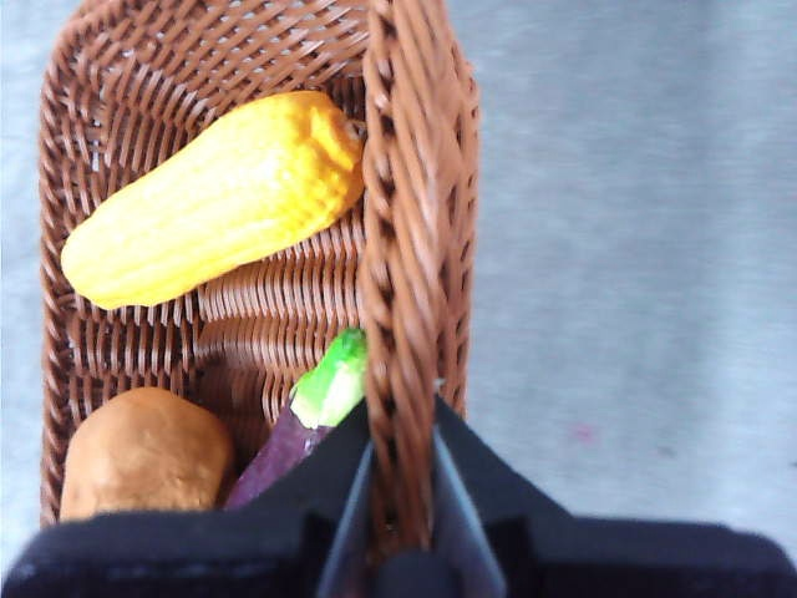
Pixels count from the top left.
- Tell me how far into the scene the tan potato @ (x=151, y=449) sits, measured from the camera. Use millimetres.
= 182
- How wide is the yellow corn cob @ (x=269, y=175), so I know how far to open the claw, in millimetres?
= 40
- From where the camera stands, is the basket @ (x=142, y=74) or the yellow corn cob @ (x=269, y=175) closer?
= yellow corn cob
